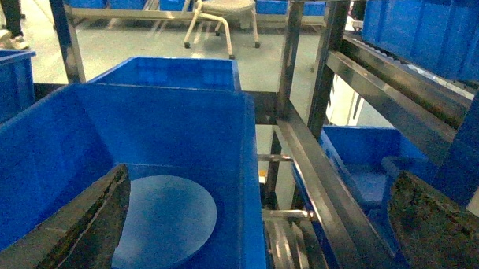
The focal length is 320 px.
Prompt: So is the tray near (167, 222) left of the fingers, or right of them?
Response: Left

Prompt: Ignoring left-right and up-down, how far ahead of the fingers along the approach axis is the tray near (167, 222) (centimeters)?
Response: 24.8 centimeters

